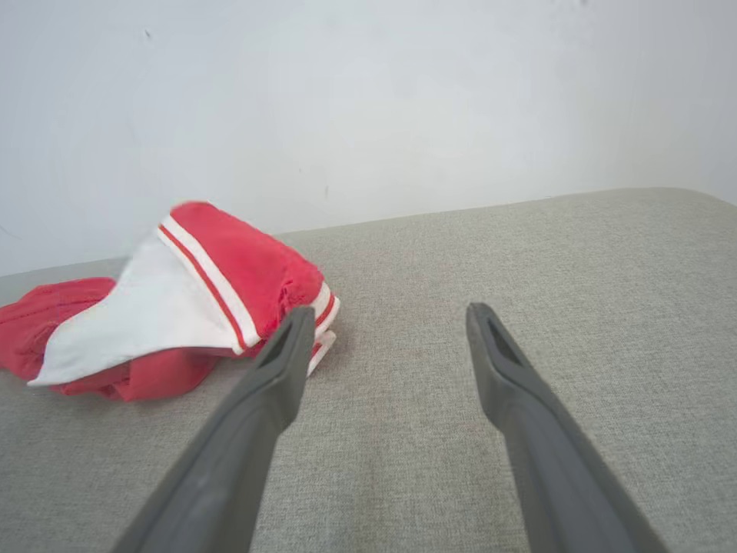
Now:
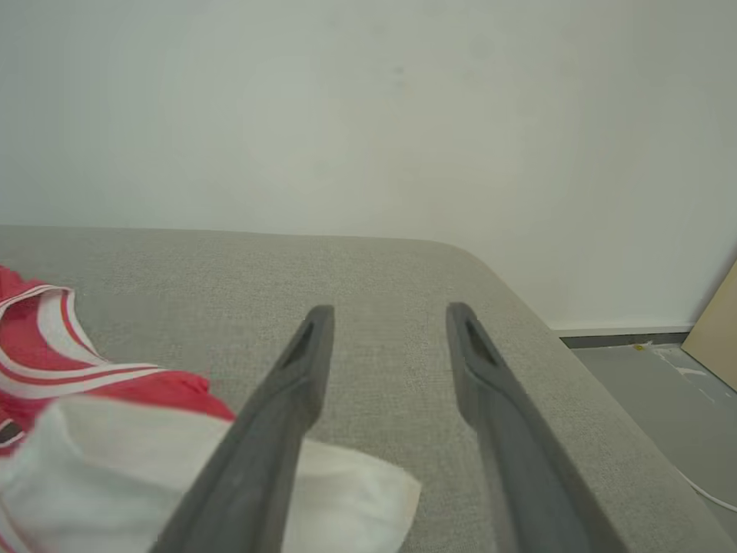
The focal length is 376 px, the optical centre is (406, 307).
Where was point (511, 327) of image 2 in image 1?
out of view
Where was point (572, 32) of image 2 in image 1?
out of view
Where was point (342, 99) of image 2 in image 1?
[517, 55]
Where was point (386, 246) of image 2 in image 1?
[605, 201]
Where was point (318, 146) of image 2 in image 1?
[495, 114]
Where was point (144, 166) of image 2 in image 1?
[338, 176]
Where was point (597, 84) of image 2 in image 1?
out of view
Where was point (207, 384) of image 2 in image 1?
hidden
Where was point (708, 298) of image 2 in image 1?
out of view
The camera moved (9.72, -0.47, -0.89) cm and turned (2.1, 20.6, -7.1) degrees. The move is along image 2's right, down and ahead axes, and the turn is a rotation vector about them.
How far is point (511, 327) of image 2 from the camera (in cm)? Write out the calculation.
Match in image 1: out of view, so can't triangulate
Depth by eye ~ 37.4 cm
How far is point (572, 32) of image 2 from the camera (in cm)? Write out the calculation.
Match in image 1: out of view, so can't triangulate
Depth by eye ~ 58.4 cm
